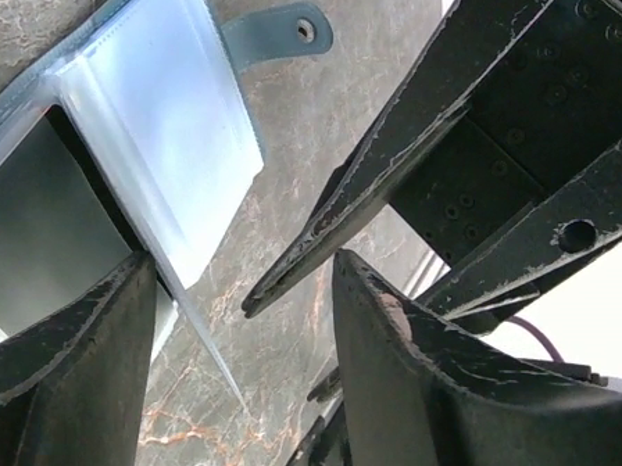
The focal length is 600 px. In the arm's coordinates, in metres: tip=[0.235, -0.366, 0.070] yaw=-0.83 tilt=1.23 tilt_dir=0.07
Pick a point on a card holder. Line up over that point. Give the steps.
Card holder: pixel (103, 164)
Spot straight below the gripper: (101, 251)
Error right in the picture ≈ 0.003 m
Error up in the picture ≈ 0.026 m
Picture right, in the arm's axes = (cos(yaw), sin(yaw)) = (cos(-0.83), sin(-0.83)) = (0.675, -0.738)
Picture up, in the arm's axes = (-sin(yaw), cos(yaw)) = (0.738, 0.675)
Move = error right * picture right + error up * picture up = 0.003 * (0.675, -0.738) + 0.026 * (0.738, 0.675) = (0.021, 0.015) m
New position = tip + move = (0.235, -0.366) + (0.021, 0.015) = (0.256, -0.351) m
Distance to move = sqrt(0.021^2 + 0.015^2) = 0.026 m
Lined up to begin with (within 0.02 m)? 0.026 >= 0.02, so no
